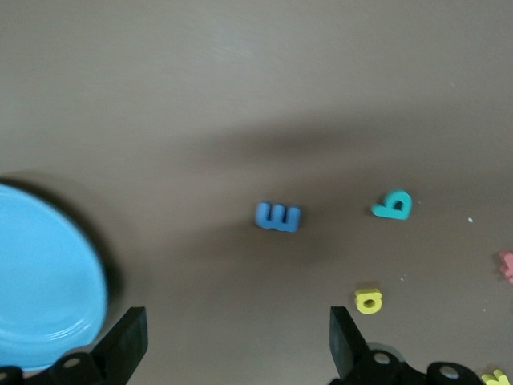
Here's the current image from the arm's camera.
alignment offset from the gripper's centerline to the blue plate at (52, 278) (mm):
left: 191, down: 30
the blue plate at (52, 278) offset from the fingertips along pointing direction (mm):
133
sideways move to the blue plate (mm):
left: 191
